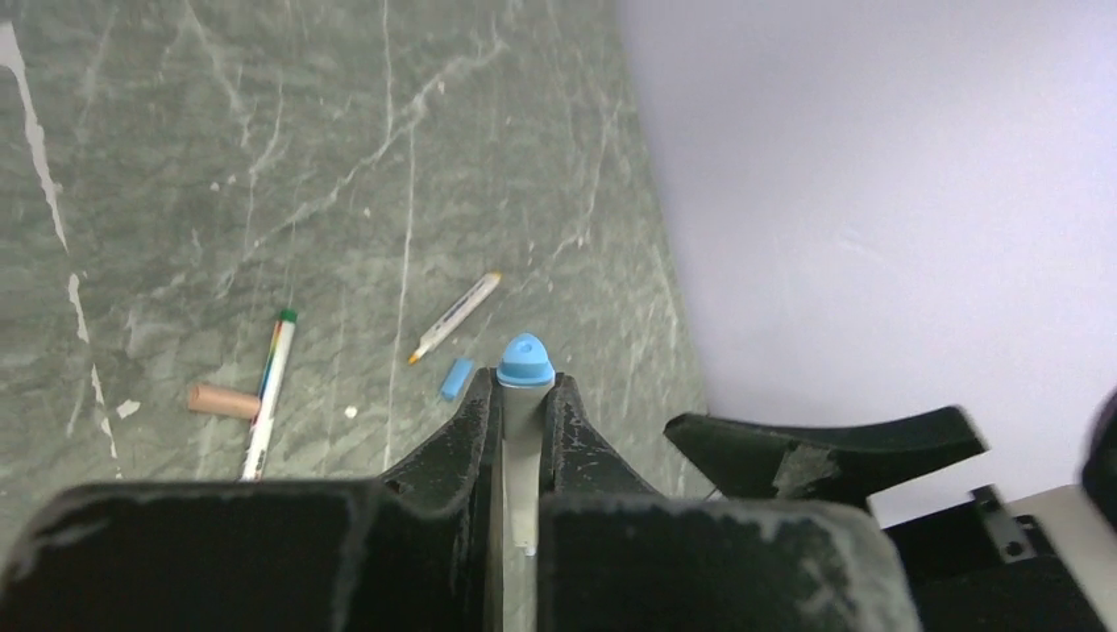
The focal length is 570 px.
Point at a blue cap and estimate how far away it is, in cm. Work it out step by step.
Location: (524, 369)
Edge pixels: (526, 333), (526, 386)
Apparent size = 386 - 333 = 53 px
True size ~ 1.2 cm
Depth = focal length * true size / apparent size = 570 * 1.2 / 53 = 12.9 cm
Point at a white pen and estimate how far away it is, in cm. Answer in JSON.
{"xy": [486, 283], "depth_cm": 43.9}
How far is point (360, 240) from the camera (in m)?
0.368
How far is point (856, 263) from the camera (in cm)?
65.1
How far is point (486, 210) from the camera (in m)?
0.469
